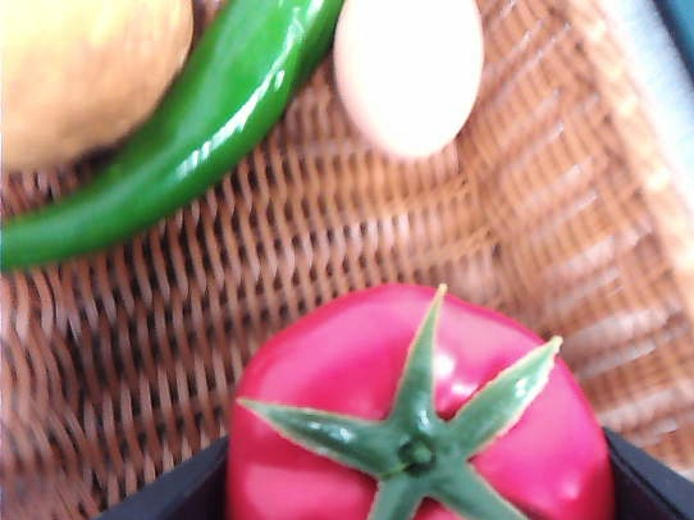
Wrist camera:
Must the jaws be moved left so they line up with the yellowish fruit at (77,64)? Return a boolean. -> True
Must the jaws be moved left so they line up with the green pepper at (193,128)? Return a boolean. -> True
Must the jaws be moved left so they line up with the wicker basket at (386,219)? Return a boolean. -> True
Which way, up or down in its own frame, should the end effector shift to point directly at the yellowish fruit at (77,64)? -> Up.
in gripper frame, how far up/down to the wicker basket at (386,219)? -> Up by 3.2 centimetres.
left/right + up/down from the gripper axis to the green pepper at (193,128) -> Left by 6.4 centimetres, then up by 6.1 centimetres.
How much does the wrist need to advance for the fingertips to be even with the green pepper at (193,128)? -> 6.5 centimetres.
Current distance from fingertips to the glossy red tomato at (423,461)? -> 2.1 centimetres.
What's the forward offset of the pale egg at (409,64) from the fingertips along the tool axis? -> 7.0 centimetres.
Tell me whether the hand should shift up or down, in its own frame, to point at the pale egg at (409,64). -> Up.
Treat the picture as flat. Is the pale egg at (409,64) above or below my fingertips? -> Above.
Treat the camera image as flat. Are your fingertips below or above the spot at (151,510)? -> Above.
